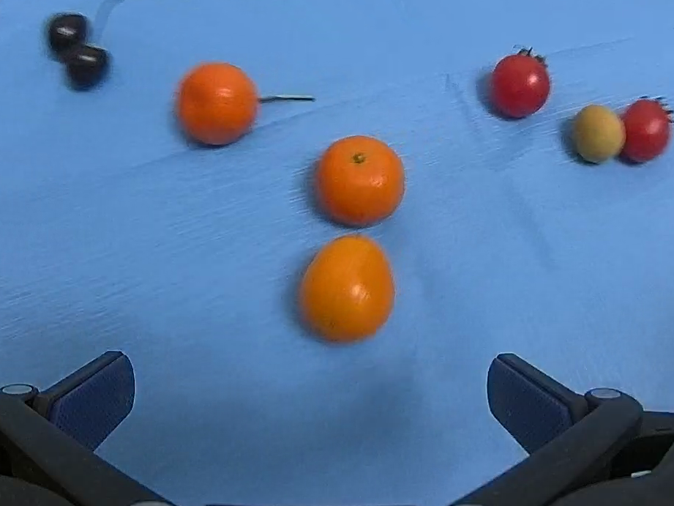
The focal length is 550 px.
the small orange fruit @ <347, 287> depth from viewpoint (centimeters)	19.6
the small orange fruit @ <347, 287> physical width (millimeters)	36
